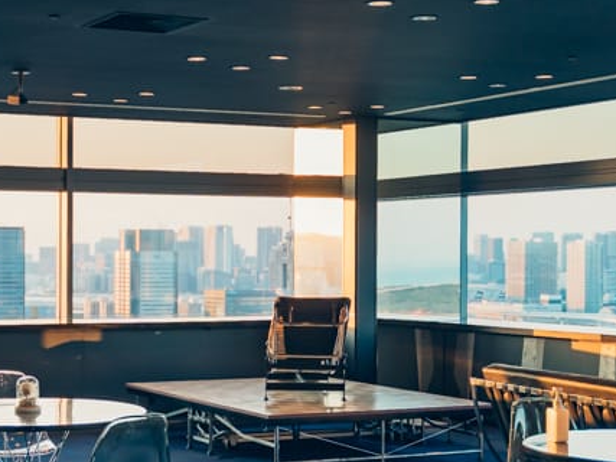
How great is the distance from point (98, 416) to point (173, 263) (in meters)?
6.45

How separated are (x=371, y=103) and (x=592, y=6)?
4.56 m

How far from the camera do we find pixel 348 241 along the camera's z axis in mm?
12909

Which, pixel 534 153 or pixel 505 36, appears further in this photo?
pixel 534 153

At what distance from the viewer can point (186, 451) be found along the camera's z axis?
34.3ft

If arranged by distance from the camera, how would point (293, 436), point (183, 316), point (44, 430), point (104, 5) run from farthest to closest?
point (183, 316) > point (293, 436) > point (104, 5) > point (44, 430)

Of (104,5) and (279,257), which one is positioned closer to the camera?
(104,5)

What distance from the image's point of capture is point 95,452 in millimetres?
5534

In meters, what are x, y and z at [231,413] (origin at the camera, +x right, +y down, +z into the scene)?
(-0.57, 1.36, 9.80)

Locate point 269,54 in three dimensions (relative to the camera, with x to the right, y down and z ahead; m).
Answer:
(-0.27, -1.21, 9.08)

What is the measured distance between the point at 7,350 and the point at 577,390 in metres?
6.06

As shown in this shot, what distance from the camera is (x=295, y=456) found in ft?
32.9

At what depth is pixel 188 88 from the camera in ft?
35.2

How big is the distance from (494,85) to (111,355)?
14.0ft

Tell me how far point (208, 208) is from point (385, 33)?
4983 millimetres

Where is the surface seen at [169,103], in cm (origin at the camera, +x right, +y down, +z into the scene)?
(-123, -113, 1165)

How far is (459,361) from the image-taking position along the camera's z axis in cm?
1248

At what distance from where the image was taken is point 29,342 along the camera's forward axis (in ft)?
38.7

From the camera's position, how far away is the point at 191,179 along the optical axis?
12.9 metres

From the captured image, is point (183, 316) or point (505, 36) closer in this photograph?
point (505, 36)

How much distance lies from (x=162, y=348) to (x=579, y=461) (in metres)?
7.81

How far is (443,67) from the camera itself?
32.2 feet

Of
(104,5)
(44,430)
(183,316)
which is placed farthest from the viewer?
(183,316)
